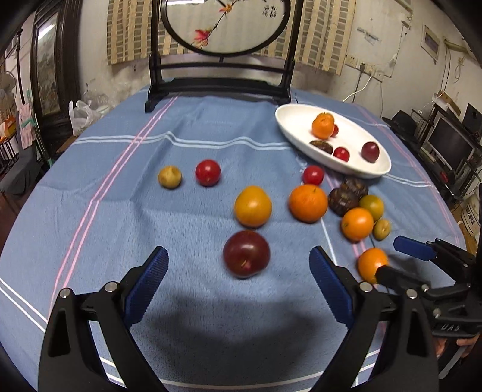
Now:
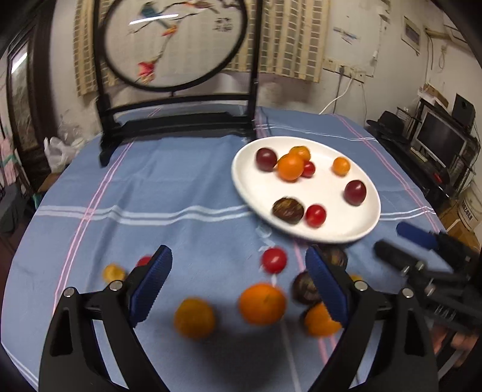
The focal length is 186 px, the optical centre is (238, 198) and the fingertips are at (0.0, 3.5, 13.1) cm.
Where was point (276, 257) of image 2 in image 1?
[315, 172]
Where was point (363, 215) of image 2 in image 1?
[377, 165]
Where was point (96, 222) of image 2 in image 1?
[148, 144]
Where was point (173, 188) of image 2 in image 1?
[222, 127]
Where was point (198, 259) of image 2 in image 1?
[250, 170]
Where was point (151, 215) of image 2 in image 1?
[204, 142]
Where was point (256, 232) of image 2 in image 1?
[296, 160]
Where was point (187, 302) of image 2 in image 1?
[248, 189]
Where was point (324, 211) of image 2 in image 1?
[348, 153]
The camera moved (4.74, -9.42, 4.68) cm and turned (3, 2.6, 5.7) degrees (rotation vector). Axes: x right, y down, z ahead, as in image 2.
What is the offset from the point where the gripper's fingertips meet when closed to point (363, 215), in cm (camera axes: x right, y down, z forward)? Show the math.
Same point in image 1: (377, 165)
Lens distortion: too large to triangulate
Depth by eye ≈ 24.8 cm
Right of the camera ≈ 20.1 cm
Down from the camera ≈ 2.7 cm
From the fingertips = (right, down, depth) − fingertips = (20.1, 2.7, 24.8) − (0.0, 3.5, 13.1) = (20.1, -0.8, 11.7) cm
Would the fingertips close on that exact spot? no
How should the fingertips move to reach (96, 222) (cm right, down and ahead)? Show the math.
Same point in image 1: (148, 144)
Lens distortion: too large to triangulate
Depth by eye ≈ 21.7 cm
Right of the camera ≈ -21.2 cm
Down from the camera ≈ 3.6 cm
From the fingertips = (right, down, depth) − fingertips = (-21.2, 3.6, 21.7) − (0.0, 3.5, 13.1) = (-21.2, 0.1, 8.6) cm
Would the fingertips close on that exact spot? no
